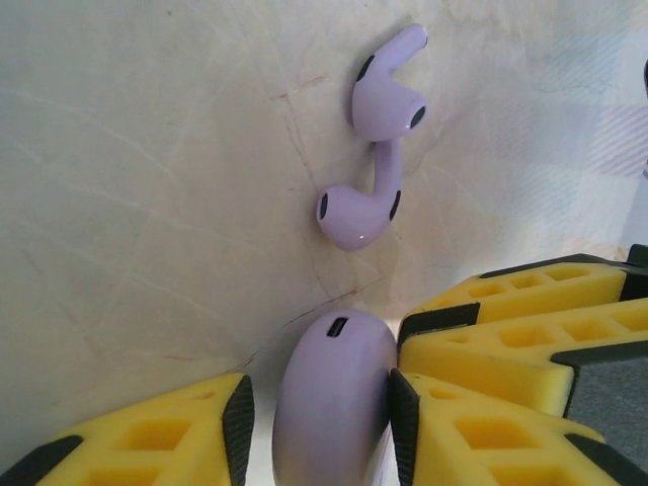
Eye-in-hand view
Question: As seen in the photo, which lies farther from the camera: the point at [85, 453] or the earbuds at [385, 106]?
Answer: The earbuds at [385, 106].

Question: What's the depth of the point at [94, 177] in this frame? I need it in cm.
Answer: 5.9 cm.

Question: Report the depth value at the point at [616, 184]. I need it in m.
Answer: 0.354 m.

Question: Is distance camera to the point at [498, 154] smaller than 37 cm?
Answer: Yes.

